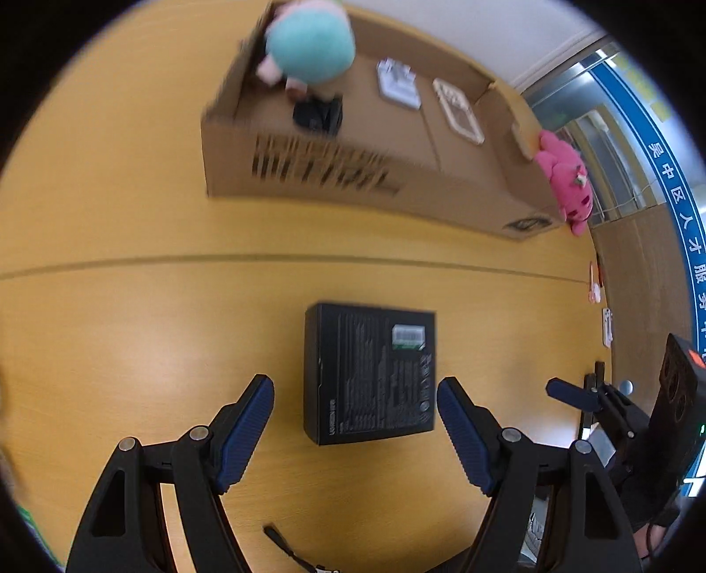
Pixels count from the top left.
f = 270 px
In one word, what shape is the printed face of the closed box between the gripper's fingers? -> Square
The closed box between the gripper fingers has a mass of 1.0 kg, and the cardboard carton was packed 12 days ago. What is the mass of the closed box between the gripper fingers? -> The closed box has a mass of 1.0 kg.
How far away does the yellow table located at (133, 309) sit from the point where this was shot? -> approx. 6.2 in
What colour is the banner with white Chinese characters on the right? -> Blue
Which one is closer to the lens, pixel (282, 311) or the pink plush located at (567, 176), in this image? -> pixel (282, 311)
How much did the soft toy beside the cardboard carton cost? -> Can't tell from the photo
depth of the flat black box located at (369, 373) -> approx. 7.0 in
Measure how far the open cardboard box located at (353, 176) and the yellow table located at (133, 309) are from each other. -> approx. 8.0 in
